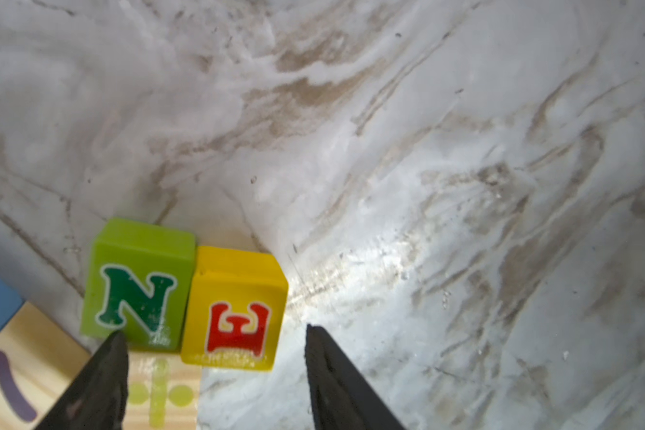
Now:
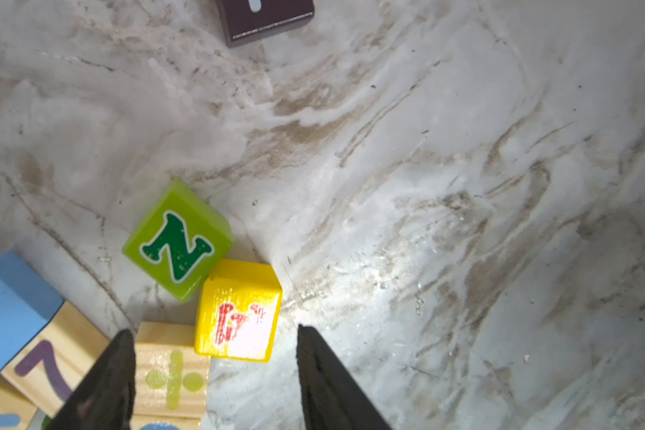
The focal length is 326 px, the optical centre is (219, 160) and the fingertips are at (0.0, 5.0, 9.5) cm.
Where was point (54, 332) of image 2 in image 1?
[9, 340]
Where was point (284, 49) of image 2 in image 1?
out of view
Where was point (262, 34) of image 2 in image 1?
out of view
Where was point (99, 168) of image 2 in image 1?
[61, 139]
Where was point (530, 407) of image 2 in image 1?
[567, 409]
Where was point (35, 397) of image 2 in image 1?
out of view
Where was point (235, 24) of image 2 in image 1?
out of view
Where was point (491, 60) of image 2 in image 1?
[541, 1]
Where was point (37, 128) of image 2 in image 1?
out of view
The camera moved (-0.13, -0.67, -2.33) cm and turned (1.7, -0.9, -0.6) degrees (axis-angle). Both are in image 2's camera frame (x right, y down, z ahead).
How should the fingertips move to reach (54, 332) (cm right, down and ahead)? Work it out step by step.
Same point in image 1: (9, 340)
Lens distortion: small
Corrected for the turn = (9, 340) rotated by (-1.7, 0.9, 0.6) degrees = (11, 349)
Shift in x = 11 - 54 = -43 px
Pixels from centre = 11 - 219 = -208 px
Depth = (focal length * move right - pixels from centre * move ahead) / shift = (326 * (-0.13) - (-208) * (-2.33)) / (-43) = (-42.38 - 484.64) / (-43) = -527.02 / (-43) = 12.3 cm
Right of the camera: about -6.2 cm
Down from the camera: about 6.1 cm
From the fingertips = (right, down, depth) - fingertips = (-6.2, 6.1, 12.3) - (0.0, 5.0, 9.5) = (-6.2, 1.1, 2.8) cm
Between the fingers? no
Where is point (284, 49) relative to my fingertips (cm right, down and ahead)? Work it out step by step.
Same point in image 1: out of view, so can't triangulate
Depth: about 12.3 cm
Right of the camera: about 2.5 cm
Down from the camera: about -3.9 cm
From the fingertips = (right, down, depth) - fingertips = (2.5, -3.9, 12.3) - (0.0, 5.0, 9.5) = (2.5, -8.9, 2.8) cm
Between the fingers? no
